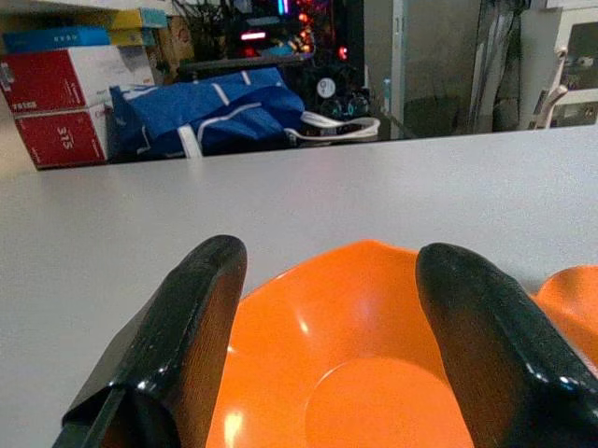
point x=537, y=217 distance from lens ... 38.5cm
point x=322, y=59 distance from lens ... 101.8cm
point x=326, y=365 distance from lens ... 23.2cm
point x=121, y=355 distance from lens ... 6.1cm
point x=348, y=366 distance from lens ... 23.2cm
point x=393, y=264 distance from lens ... 25.1cm
